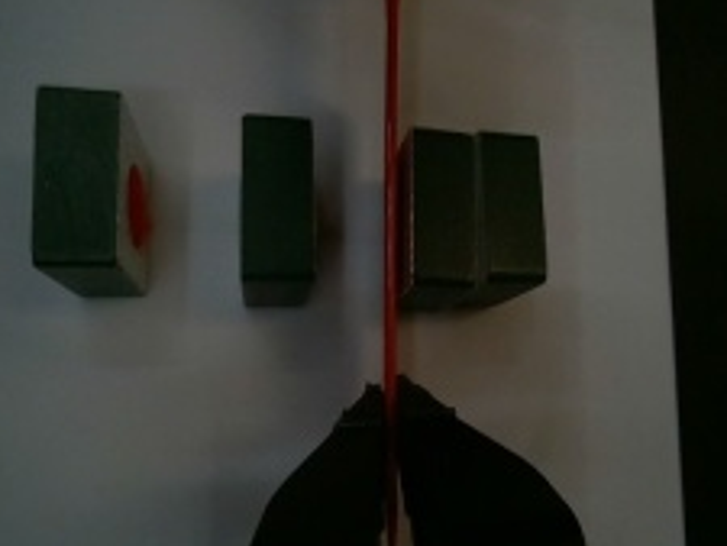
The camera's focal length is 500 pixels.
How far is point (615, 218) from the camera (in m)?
0.171
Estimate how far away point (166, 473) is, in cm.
13.9
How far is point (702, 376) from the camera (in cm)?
16.8
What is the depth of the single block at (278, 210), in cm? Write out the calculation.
Actual span ≈ 1.7 cm
Edge pixels: (243, 210), (315, 210)
Span in pixels = 315 - 243 = 72 px
Depth = focal length · actual span / span in pixels = 500 · 1.7 / 72 = 11.8 cm
